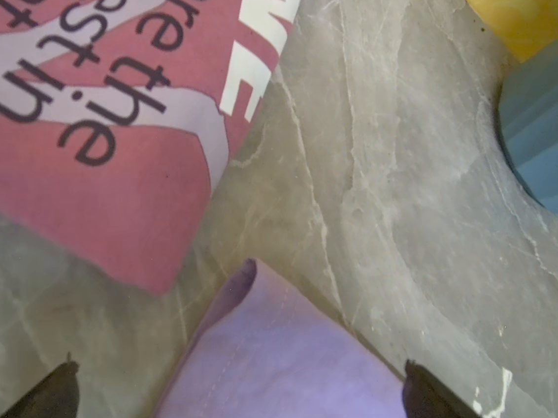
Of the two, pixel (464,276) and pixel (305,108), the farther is pixel (464,276).
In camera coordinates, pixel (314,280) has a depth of 15 cm.
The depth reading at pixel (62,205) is 8 cm.
